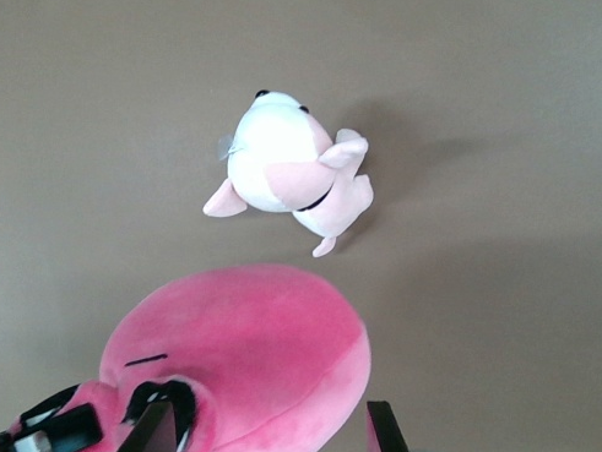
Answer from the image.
How far does the surface at [480, 58] sit from the surface at [155, 71]?
Options: 82.2 cm | 41.6 cm
41.6 cm
which one closer to camera, the surface at [492, 314] or the surface at [155, 71]?
Options: the surface at [155, 71] | the surface at [492, 314]
the surface at [492, 314]
Estimate the camera's range to the surface at [362, 10].
Options: 95.0 cm | 29.9 cm | 53.3 cm | 169.3 cm
53.3 cm
Which one is deeper in the image, the surface at [251, 332] or the surface at [315, 270]?
Options: the surface at [251, 332] | the surface at [315, 270]
the surface at [315, 270]
What's the distance to the surface at [480, 58] from the camera position?
Options: 30.3 cm | 49.4 cm
49.4 cm
